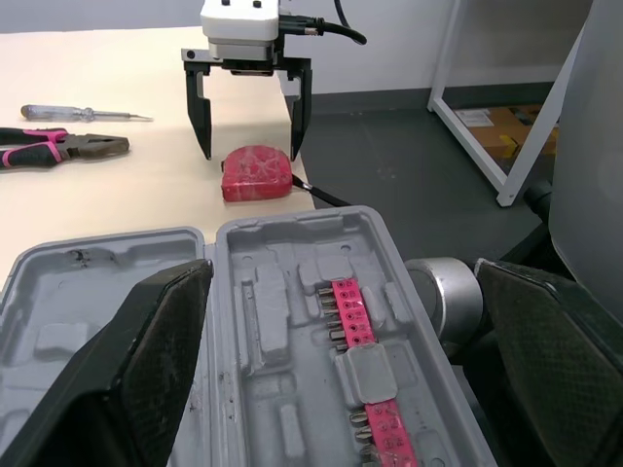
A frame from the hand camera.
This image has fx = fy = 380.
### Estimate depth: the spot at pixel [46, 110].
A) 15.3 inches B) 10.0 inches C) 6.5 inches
A)

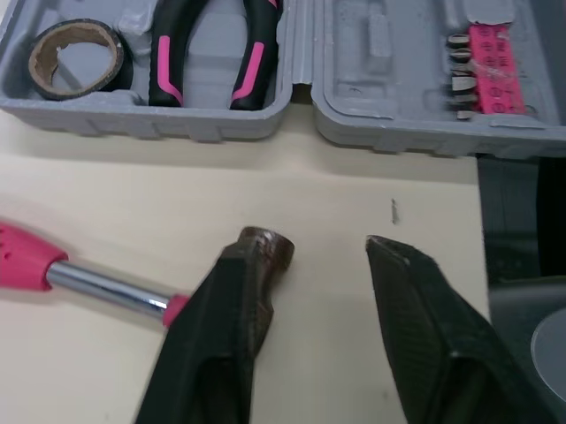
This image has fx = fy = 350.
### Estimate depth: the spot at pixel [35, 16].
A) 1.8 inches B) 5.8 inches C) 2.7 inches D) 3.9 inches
B)

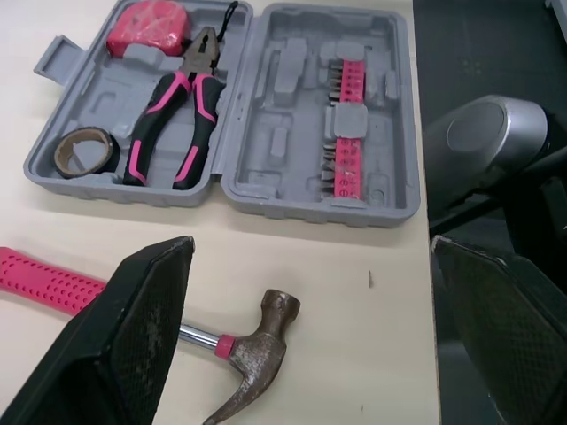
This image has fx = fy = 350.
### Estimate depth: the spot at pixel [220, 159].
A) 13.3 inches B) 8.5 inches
B)

